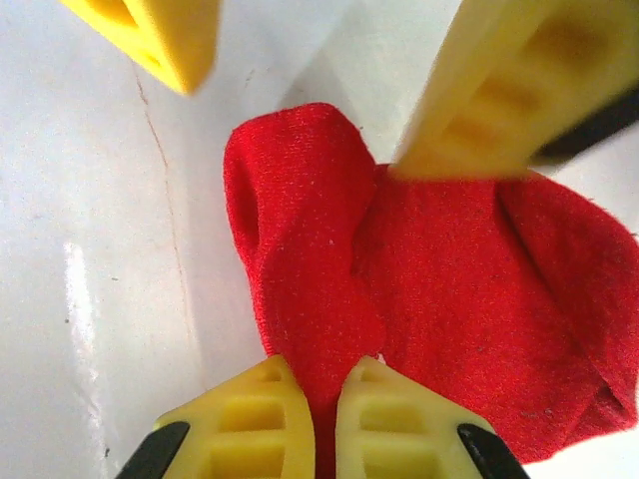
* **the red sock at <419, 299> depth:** 9.9 centimetres.
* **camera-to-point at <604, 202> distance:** 13.6 centimetres.
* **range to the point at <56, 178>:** 11.4 centimetres.
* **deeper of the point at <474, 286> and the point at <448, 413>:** The point at <474, 286>.
